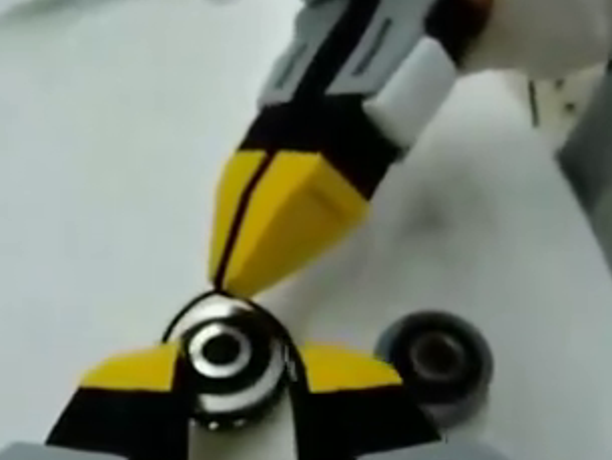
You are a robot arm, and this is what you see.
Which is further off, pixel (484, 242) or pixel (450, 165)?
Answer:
The farther one is pixel (450, 165).
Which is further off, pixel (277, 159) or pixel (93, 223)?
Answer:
The farther one is pixel (93, 223).
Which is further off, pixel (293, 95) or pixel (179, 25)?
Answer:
The farther one is pixel (179, 25).
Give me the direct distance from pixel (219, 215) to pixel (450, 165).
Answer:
Looks like 15.5 centimeters.
